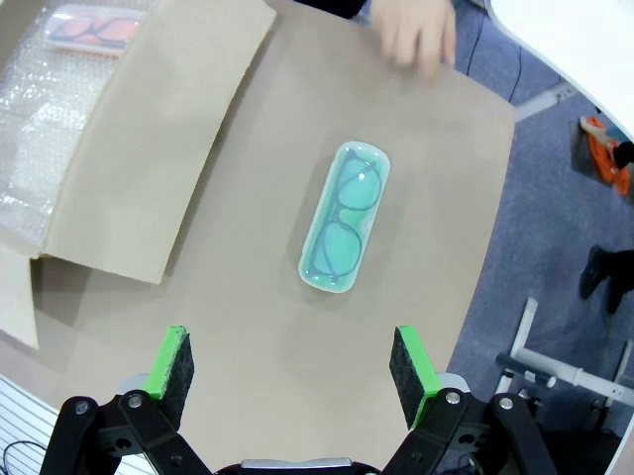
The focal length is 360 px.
Q: Measure how much further back the spot at [513, 340] is relative to the spot at [414, 207]. Use cm. Answer in JSON.
A: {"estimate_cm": 99.0}
Q: What's the depth of the spot at [556, 121] in this frame? Use cm. Answer in JSON.
A: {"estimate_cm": 144.7}
Q: Which of these two is further from the camera: the spot at [574, 363], the spot at [359, 149]? Answer in JSON.
A: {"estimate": "spot at [574, 363]"}
Q: Not the pixel distance, the real one: how far is the spot at [214, 262] from the spot at [574, 363]? Use cm. Answer in JSON.
A: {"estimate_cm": 191.3}
Q: please estimate depth for the spot at [275, 190]
Use cm. Answer in JSON.
A: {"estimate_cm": 38.1}
Q: So how far away from us is the spot at [214, 262] in this picture? Use cm. Answer in JSON.
A: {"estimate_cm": 37.0}
